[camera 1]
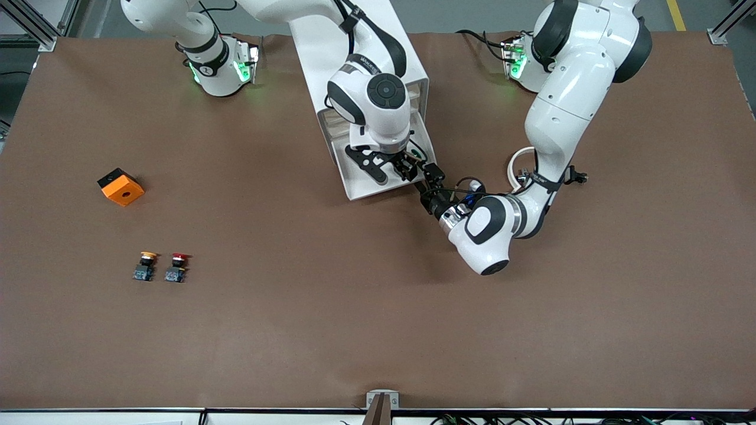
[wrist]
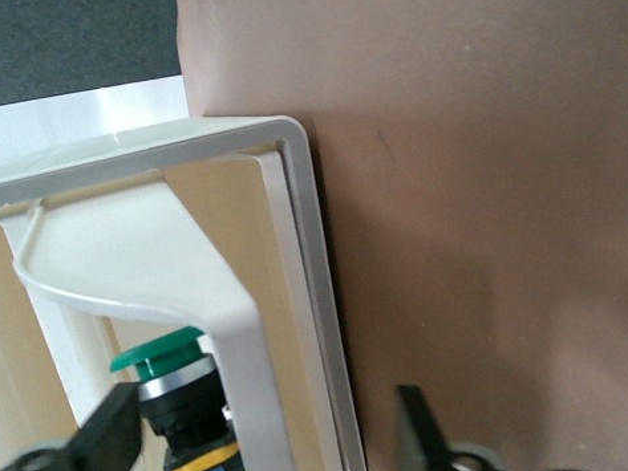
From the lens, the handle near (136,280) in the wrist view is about 5.9 inches away.
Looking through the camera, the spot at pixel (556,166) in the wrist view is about 5.2 inches away.
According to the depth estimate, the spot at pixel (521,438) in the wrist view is 7.0 inches from the camera.
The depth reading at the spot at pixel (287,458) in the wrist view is 5.3 inches.
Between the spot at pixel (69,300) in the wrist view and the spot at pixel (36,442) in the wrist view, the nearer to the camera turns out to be the spot at pixel (69,300) in the wrist view.
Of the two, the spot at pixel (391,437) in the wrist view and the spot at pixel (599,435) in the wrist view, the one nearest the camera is the spot at pixel (599,435) in the wrist view.
